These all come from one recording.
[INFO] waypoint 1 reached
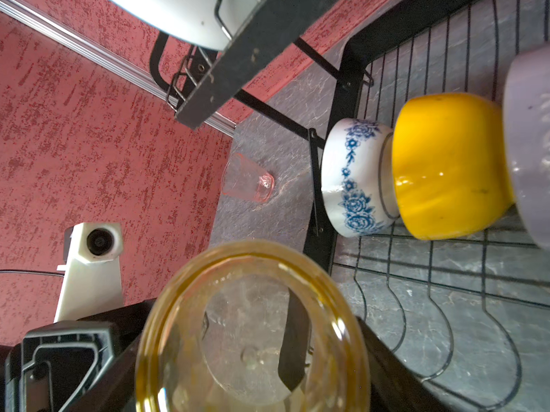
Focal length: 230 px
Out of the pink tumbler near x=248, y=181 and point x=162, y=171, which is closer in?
The pink tumbler near x=248, y=181
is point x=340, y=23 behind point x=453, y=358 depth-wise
Yep
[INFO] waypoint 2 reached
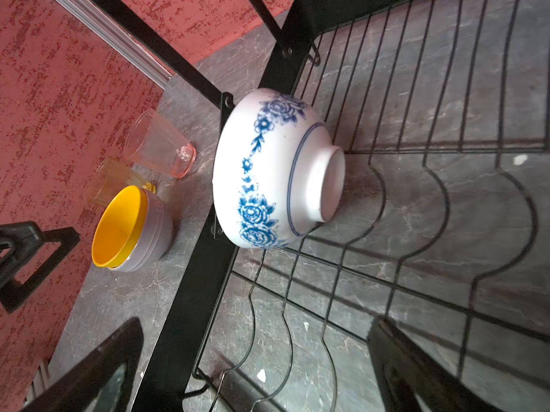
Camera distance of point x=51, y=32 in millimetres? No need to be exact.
Approximately 451 millimeters
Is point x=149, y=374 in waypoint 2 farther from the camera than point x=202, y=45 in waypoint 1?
Yep
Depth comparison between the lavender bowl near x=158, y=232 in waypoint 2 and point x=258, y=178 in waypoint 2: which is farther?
The lavender bowl near x=158, y=232 in waypoint 2
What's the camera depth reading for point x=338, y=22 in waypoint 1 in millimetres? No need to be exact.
Approximately 461 millimeters
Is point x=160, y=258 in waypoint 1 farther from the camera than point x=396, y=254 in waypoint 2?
Yep
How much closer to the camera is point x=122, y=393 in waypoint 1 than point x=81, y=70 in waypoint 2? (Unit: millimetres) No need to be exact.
431 millimeters
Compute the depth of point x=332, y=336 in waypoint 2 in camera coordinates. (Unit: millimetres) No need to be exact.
Approximately 186 millimeters
